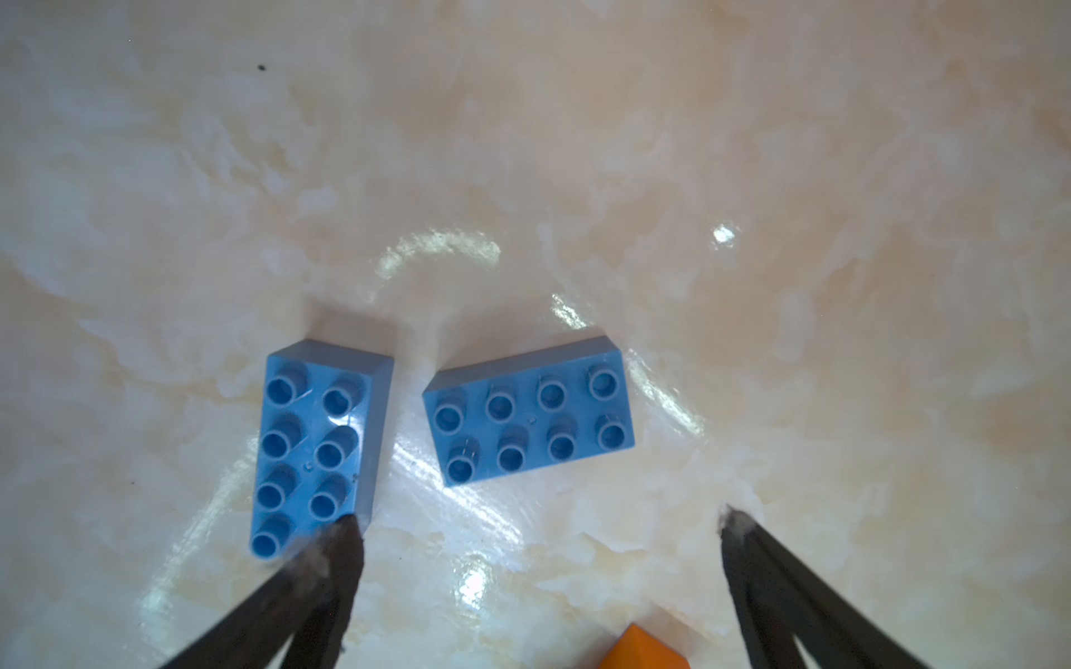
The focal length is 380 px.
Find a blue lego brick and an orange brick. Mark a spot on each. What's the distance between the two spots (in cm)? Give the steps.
Blue lego brick: at (533, 410), depth ≈ 12.1 cm
Orange brick: at (633, 649), depth ≈ 15.2 cm
Difference in the image plane ≈ 10.5 cm
Depth difference = 15.2 - 12.1 = 3.1 cm
Total distance = √(difference in the image plane² + depth difference²) = √(10.5² + 3.1²) = 10.9 cm
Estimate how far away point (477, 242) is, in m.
0.131
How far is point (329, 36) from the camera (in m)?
0.119
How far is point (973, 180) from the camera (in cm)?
13.7
